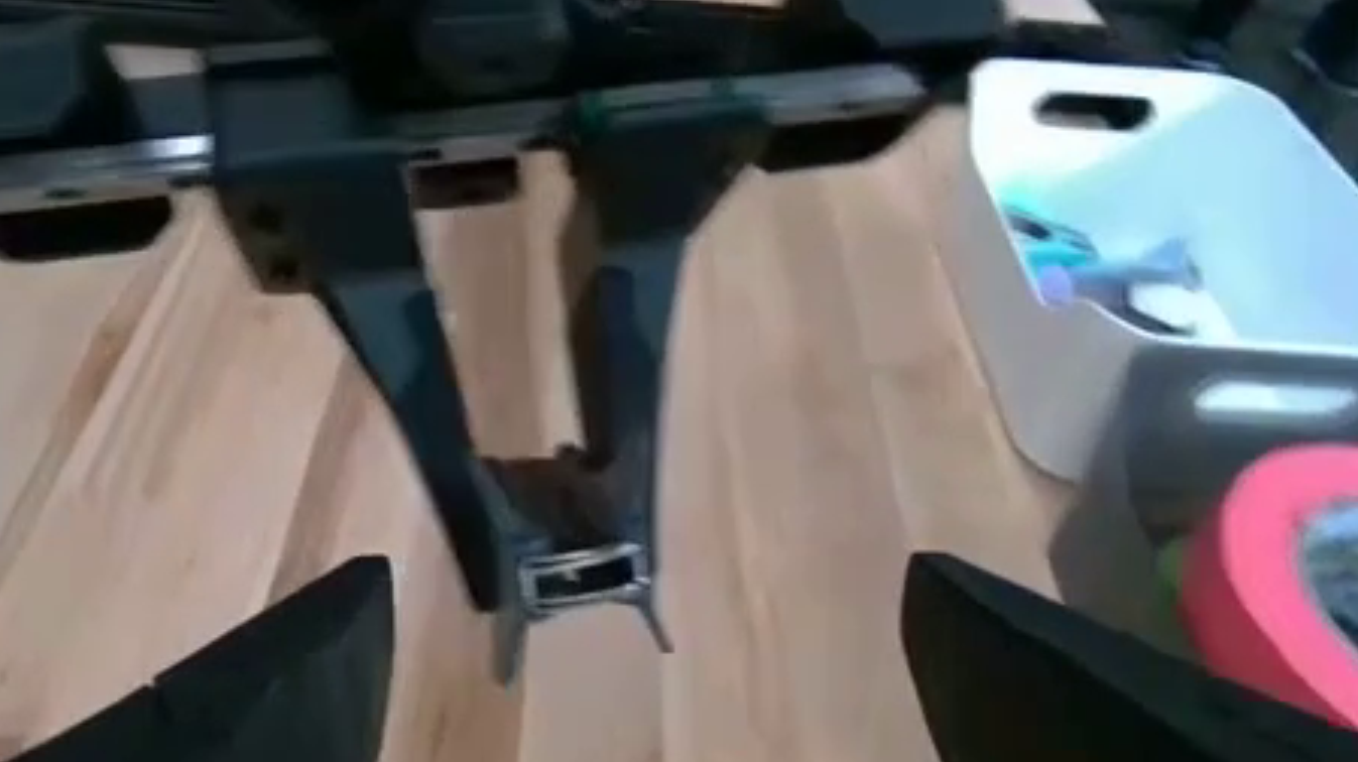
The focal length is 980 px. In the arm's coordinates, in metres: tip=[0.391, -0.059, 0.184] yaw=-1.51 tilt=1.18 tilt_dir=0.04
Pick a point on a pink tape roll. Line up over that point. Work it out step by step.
Pink tape roll: at (1268, 639)
Spot straight below the gripper: below the image
Gap right in the image ≈ 0.171 m
Gap up in the image ≈ 0.074 m
Image right, in the arm's axes = (cos(yaw), sin(yaw)) = (cos(-1.51), sin(-1.51)) = (0.061, -0.998)
Image up, in the arm's axes = (-sin(yaw), cos(yaw)) = (0.998, 0.061)
Move = gap right × image right + gap up × image up = 0.171 × (0.061, -0.998) + 0.074 × (0.998, 0.061) = (0.084, -0.166) m
New position = tip + move = (0.391, -0.059) + (0.084, -0.166) = (0.475, -0.225) m
Distance to move = √(0.084² + (-0.166)²) = 0.186 m
Lined up to begin with (within 0.02 m)? 0.186 ≥ 0.02, so no
